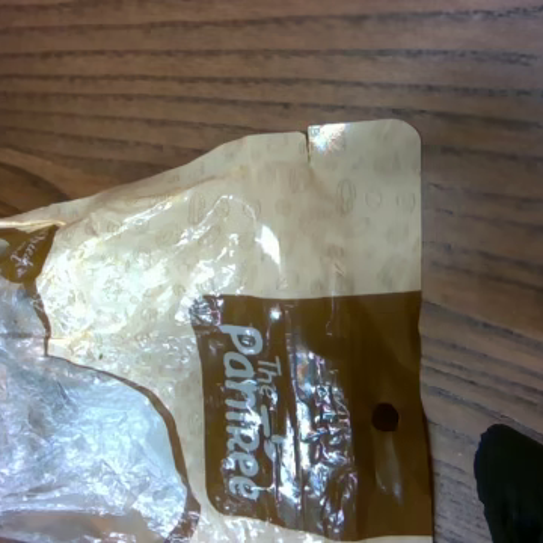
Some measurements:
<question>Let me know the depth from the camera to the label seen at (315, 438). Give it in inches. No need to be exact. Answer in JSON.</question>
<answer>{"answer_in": 5}</answer>
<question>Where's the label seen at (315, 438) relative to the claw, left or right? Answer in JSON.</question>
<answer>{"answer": "right"}</answer>
